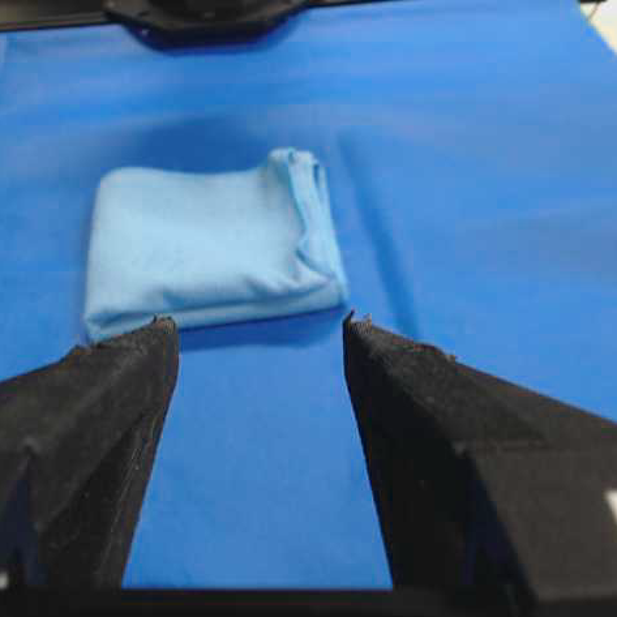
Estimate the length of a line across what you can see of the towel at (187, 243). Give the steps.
Actual size ≈ 14.7 cm
Endpoints: (88, 257), (331, 224)
Size in pixels = √((331 − 88)² + (257 − 224)²) = 245 px
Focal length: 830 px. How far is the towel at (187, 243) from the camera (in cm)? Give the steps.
Depth = focal length × actual size / size in pixels = 830 × 14.7 / 245 = 49.8 cm
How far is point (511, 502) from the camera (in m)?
0.088
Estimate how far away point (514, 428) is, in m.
0.099
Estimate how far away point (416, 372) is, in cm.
12.4
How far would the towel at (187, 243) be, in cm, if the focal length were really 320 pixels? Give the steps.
Depth = focal length × actual size / size in pixels = 320 × 14.7 / 245 = 19.2 cm
